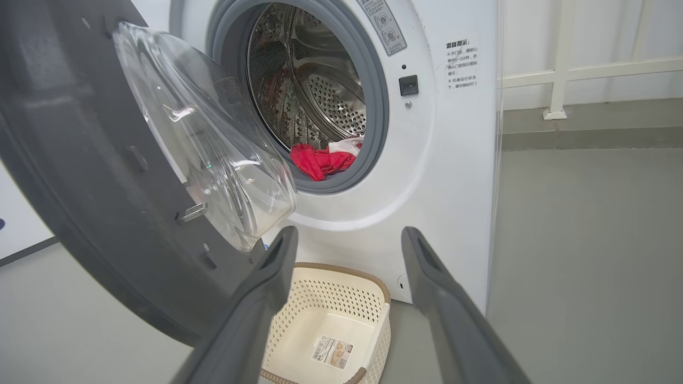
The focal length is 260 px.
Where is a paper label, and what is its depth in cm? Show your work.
Position in the image: (333, 350)
Endpoints: (314, 346), (350, 357)
Span in pixels = √((350 - 314)² + (357 - 346)²) = 38 px
Real span ≈ 7.4 cm
Distance = focal length · real span / span in pixels = 260 · 7.4 / 38 = 50.6 cm
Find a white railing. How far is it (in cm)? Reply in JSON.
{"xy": [556, 76], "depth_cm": 72.0}
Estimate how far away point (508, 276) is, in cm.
50.5
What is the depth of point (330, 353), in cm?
48.3
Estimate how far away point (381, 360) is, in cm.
40.4
